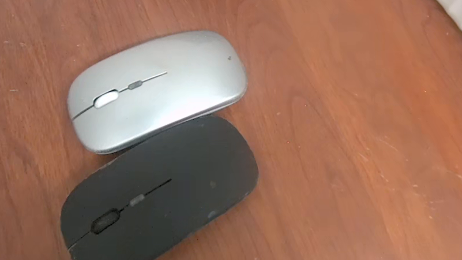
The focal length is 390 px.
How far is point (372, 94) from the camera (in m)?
0.287
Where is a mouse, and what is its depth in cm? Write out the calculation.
Pixel: (173, 79)
Opposite edges: (72, 121), (236, 53)
Apparent size = sqrt((236 - 72)**2 + (121 - 53)**2) = 178 px
True size ~ 10.7 cm
Distance = focal length * true size / apparent size = 390 * 10.7 / 178 = 23.4 cm
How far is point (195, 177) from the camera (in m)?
0.218
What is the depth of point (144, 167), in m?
0.217
